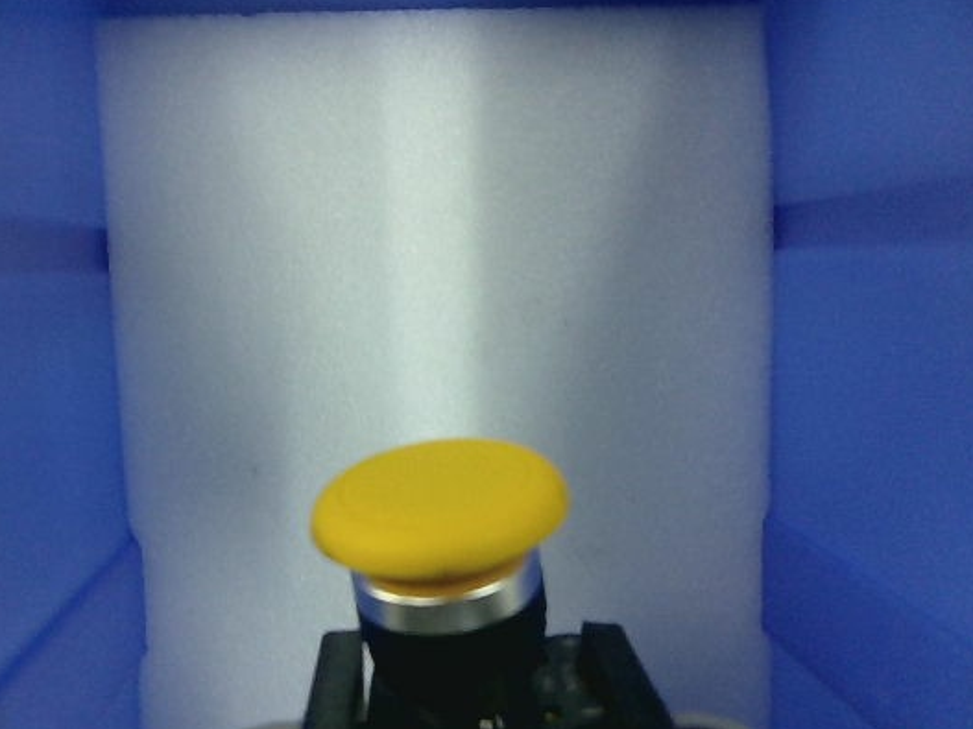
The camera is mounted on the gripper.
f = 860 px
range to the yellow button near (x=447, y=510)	5.1 inches
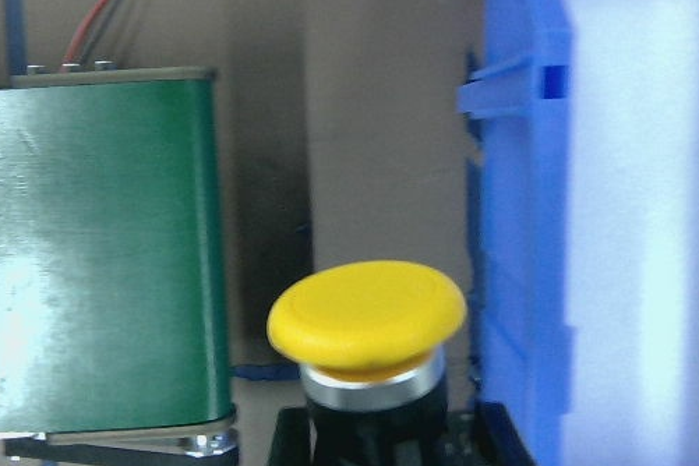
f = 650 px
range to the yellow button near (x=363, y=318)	5.2 inches
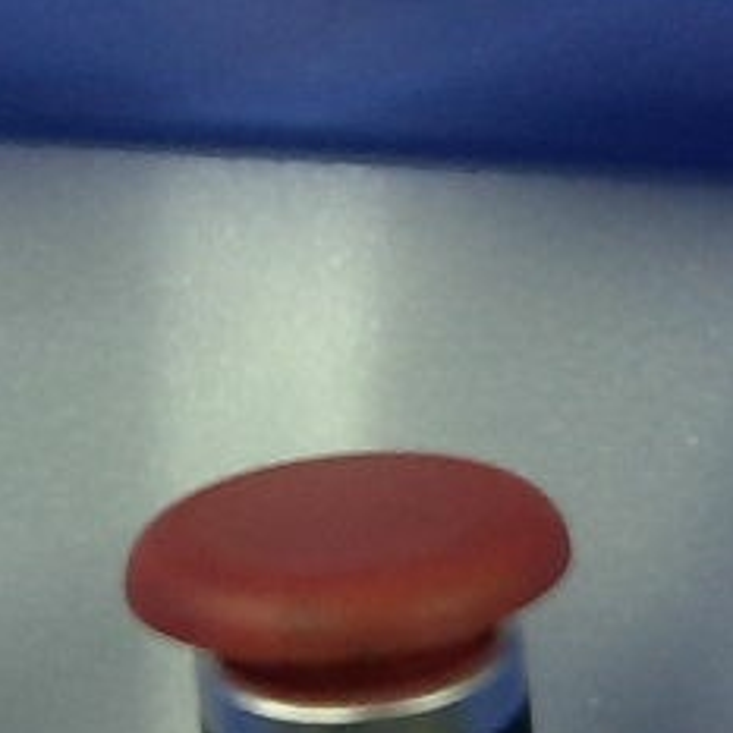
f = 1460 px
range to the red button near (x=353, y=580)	5.2 inches
